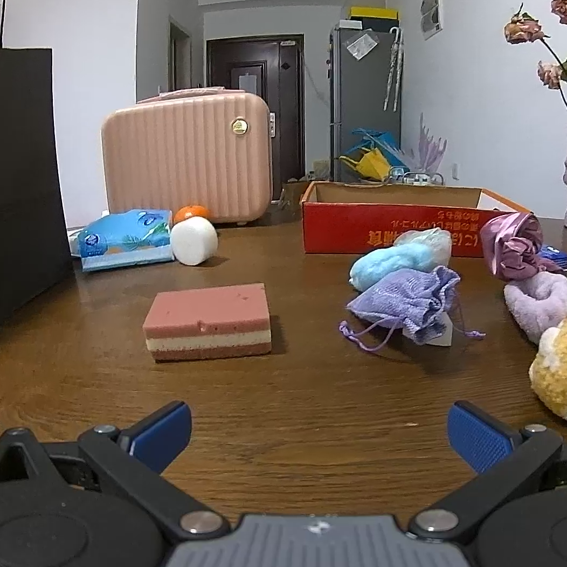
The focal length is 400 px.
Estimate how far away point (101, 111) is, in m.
2.35
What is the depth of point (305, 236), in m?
0.54
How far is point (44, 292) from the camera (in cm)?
43.6
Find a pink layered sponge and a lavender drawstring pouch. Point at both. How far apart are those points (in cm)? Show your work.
Pink layered sponge: at (210, 319), depth ≈ 29.7 cm
Lavender drawstring pouch: at (404, 303), depth ≈ 28.5 cm
Offset in the image plane ≈ 14.3 cm
Depth offset = 29.7 - 28.5 = 1.2 cm
Distance = sqrt(offset in the image plane^2 + depth offset^2) = sqrt(14.3^2 + 1.2^2) = 14.4 cm
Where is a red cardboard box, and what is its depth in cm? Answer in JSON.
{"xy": [404, 214], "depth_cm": 51.3}
